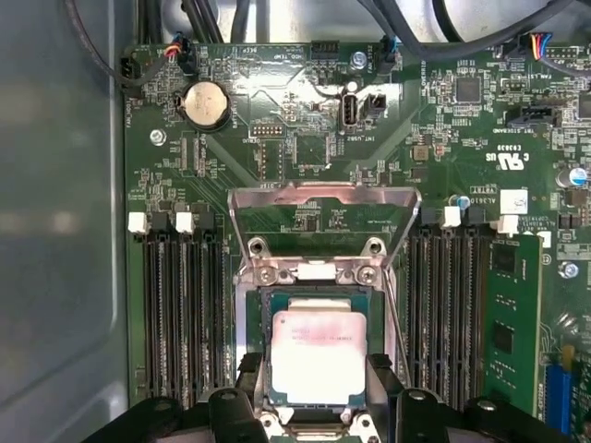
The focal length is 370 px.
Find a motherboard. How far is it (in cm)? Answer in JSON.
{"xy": [485, 133], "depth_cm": 17.2}
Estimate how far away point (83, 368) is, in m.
0.14
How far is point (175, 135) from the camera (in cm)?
17.2
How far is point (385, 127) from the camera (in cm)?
17.2
